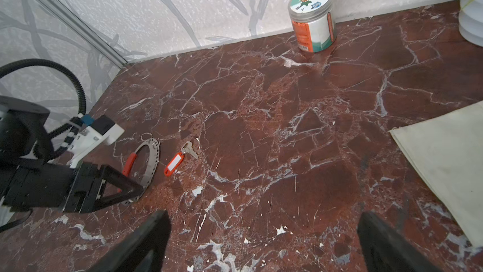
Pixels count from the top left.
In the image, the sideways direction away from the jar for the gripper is left.
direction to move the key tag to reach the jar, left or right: right
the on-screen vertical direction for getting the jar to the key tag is down
